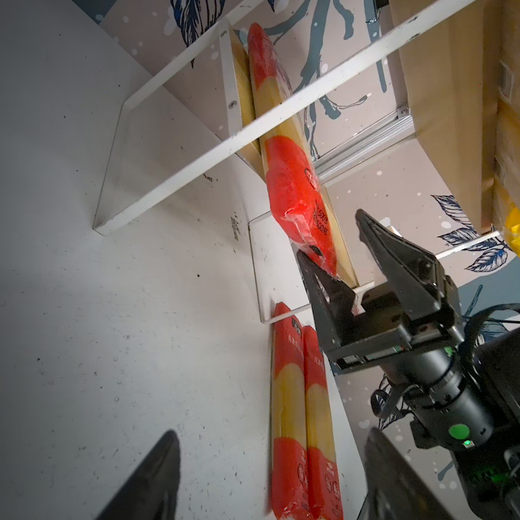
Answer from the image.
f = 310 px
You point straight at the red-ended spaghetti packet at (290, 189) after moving 0.6 in to the right and 1.5 in up.
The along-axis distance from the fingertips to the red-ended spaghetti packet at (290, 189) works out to 5.9 in.
